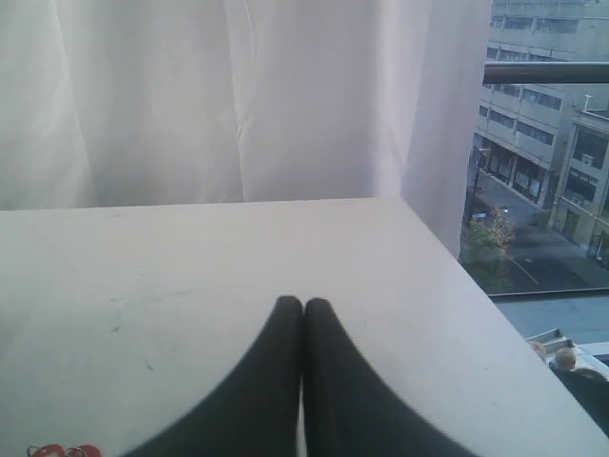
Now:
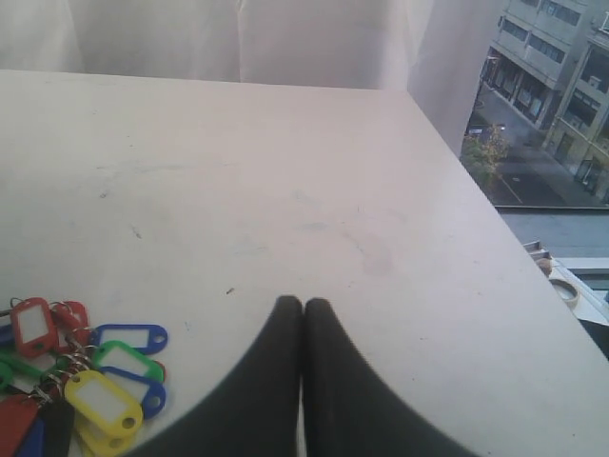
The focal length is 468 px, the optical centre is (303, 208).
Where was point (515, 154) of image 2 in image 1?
[522, 235]
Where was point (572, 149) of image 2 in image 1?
[579, 226]
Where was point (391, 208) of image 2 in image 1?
[394, 317]
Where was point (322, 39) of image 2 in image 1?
[316, 155]
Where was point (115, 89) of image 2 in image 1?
[127, 220]
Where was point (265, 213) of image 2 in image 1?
hidden
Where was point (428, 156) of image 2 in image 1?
[426, 259]
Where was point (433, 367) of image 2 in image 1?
out of view
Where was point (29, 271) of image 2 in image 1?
[44, 417]
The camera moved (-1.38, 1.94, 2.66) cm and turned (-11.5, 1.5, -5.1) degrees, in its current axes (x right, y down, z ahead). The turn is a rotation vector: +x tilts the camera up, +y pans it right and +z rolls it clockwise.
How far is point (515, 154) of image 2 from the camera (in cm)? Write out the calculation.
Same point in image 1: (522, 235)
Lens distortion: small
Corrected for the turn = (522, 235) rotated by (11.5, -1.5, 5.1) degrees = (509, 160)
Disparity in x = 509 − 515 = -6 px, too small to triangulate
Depth by eye ≈ 217.6 cm
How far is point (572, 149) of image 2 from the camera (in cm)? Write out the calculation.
Same point in image 1: (579, 226)
Lens distortion: small
Corrected for the turn = (579, 226) rotated by (11.5, -1.5, 5.1) degrees = (566, 156)
Disparity in y = 156 − 149 = 7 px, too small to triangulate
Depth by eye ≈ 223.1 cm
